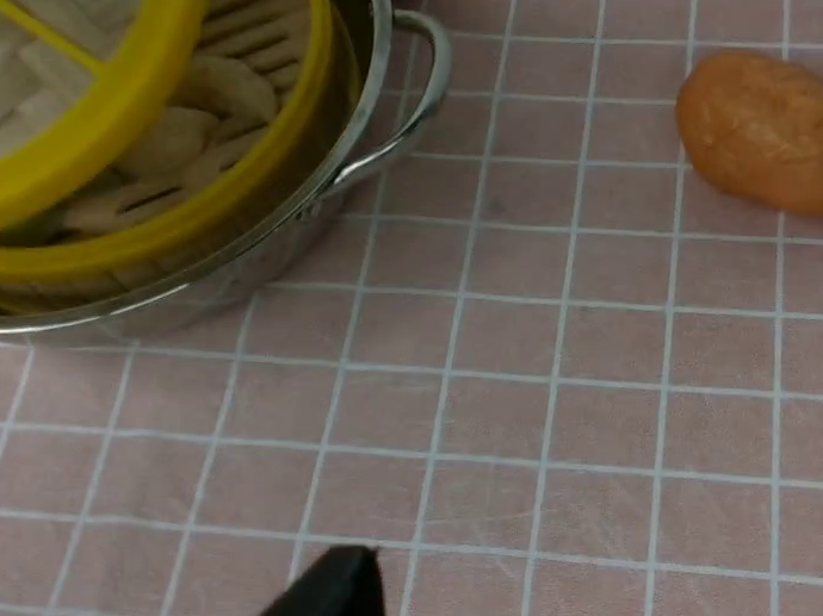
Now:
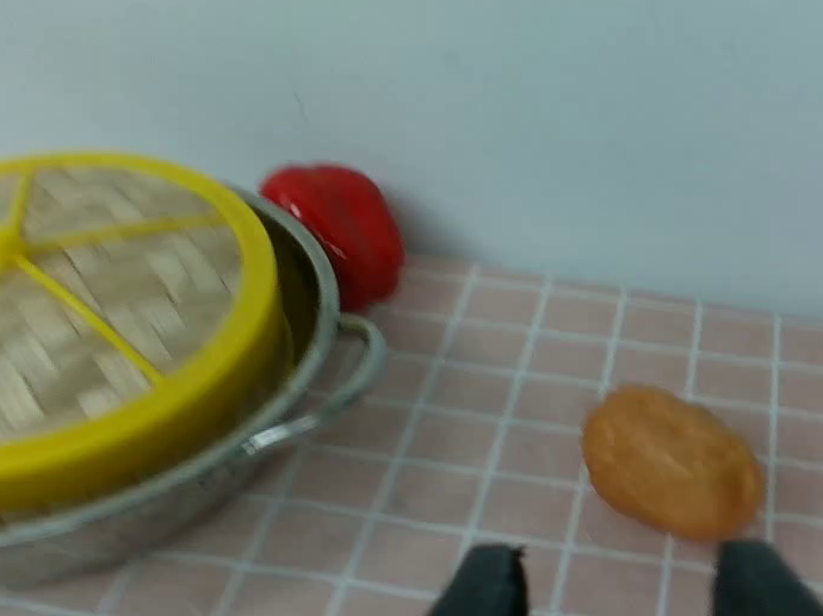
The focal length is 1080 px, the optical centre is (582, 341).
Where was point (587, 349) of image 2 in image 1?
[667, 1]
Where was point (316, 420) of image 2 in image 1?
[397, 140]
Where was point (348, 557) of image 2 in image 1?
[459, 270]
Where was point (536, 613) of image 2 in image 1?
[651, 309]
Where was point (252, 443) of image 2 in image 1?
[340, 175]
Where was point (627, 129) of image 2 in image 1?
out of view
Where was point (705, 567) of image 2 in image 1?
[820, 239]
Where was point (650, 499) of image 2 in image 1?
[759, 181]
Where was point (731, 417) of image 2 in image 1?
out of view
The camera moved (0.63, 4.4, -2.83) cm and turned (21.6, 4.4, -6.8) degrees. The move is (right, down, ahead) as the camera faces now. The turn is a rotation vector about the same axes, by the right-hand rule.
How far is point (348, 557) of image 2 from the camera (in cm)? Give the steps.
In image 1: (459, 270)
Lens distortion: small
Without the rotation = (459, 270) rotated by (-21.6, -4.4, 6.8) degrees = (350, 669)
Disparity in y = 669 − 557 = 112 px
Pixels from centre = 669 − 341 = 328 px
Depth = (focal length × move down − pixels from centre × move ahead) ÷ disparity = (1080 × 4.4 − 328 × (-2.83)) ÷ 112 = (4752 − (-928.24)) ÷ 112 = 5680.24 ÷ 112 = 50.7 cm
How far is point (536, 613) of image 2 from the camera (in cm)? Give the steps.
In image 1: (651, 309)
Lens distortion: small
Without the rotation = (651, 309) rotated by (-21.6, -4.4, 6.8) degrees = (547, 735)
Disparity in y = 735 − 613 = 122 px
Pixels from centre = 735 − 341 = 394 px
Depth = (focal length × move down − pixels from centre × move ahead) ÷ disparity = (1080 × 4.4 − 394 × (-2.83)) ÷ 122 = (4752 − (-1115.02)) ÷ 122 = 5867.02 ÷ 122 = 48.1 cm
